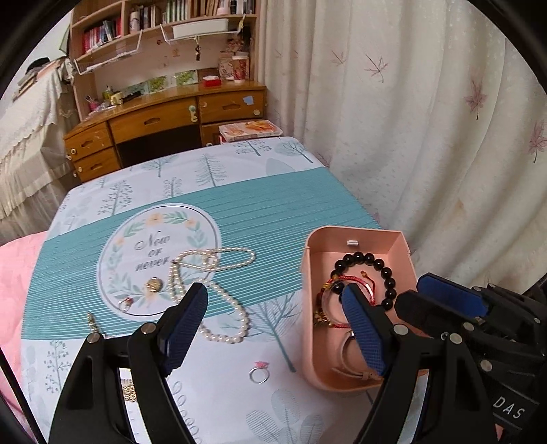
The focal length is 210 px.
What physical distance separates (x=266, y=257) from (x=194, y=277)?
9.4 cm

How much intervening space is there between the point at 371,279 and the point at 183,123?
3.476 feet

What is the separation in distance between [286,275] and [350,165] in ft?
1.132

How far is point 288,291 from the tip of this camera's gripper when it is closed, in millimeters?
110

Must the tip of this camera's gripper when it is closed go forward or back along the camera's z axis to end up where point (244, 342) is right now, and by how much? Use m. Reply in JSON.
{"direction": "forward", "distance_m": 0.061}

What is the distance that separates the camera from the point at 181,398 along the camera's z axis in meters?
0.142

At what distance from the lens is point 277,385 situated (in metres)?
0.162

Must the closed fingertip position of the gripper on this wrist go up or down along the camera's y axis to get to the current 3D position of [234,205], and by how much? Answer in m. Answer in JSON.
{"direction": "up", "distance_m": 0.078}

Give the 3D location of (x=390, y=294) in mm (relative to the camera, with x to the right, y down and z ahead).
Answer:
(139, 74, 213)

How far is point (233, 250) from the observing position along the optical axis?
271 millimetres

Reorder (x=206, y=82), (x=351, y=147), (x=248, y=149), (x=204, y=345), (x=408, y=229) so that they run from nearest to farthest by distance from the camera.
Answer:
(x=204, y=345) → (x=408, y=229) → (x=351, y=147) → (x=248, y=149) → (x=206, y=82)

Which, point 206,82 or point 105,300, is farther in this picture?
point 206,82

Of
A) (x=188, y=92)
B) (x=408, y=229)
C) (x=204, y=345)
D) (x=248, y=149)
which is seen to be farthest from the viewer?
(x=188, y=92)

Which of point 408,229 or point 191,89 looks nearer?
point 408,229

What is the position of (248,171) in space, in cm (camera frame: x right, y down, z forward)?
(-4.7, -11.8, 40.1)

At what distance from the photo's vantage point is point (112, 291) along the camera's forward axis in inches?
8.37

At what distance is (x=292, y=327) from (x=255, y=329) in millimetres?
39

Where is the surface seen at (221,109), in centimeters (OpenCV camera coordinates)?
(-25.6, -61.0, 90.2)

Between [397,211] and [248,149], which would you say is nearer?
[397,211]

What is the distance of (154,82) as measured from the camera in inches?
40.13

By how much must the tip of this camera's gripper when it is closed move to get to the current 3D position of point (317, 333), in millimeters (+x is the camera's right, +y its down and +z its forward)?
(46, 69, 63)

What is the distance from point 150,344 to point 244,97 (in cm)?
109.7

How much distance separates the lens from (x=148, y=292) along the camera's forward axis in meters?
0.220

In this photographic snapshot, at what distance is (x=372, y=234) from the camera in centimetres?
24.2

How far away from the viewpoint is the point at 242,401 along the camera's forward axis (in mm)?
149

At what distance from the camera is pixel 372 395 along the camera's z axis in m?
0.148

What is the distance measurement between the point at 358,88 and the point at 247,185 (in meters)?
0.311
